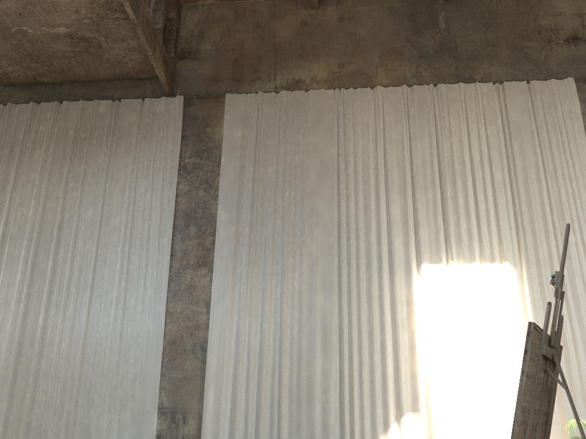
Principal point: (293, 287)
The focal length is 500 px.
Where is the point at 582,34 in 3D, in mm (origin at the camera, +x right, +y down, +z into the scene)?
(6581, -5772, 11441)

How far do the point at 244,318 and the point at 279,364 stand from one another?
1135 millimetres

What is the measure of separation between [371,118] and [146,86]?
5.40 m

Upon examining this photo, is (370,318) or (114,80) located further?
(114,80)

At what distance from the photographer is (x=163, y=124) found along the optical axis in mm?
11417

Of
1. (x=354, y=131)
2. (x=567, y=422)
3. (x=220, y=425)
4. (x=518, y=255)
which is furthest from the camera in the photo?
(x=354, y=131)

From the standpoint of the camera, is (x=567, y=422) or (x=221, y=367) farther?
(x=221, y=367)

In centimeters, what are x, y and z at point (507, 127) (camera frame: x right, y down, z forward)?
(457, -342, 1072)

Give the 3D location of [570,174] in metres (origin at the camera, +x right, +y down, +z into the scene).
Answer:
(5.65, -2.30, 10.23)

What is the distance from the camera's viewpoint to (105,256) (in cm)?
1055

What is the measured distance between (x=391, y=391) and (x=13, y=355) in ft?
24.3

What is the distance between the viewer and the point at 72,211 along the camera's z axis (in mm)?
10905

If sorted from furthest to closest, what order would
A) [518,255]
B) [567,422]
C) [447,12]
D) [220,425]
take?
[447,12] > [518,255] > [220,425] > [567,422]

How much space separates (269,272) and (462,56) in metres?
6.78

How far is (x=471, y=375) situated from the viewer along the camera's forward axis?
9235 mm

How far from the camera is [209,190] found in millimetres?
10979

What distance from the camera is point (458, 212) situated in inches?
401

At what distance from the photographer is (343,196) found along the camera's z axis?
34.3 feet

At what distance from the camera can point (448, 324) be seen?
31.2ft

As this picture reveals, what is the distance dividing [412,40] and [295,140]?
12.6 feet

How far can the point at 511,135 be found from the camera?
417 inches

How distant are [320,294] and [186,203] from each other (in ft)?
11.8

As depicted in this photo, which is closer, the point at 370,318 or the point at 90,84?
the point at 370,318
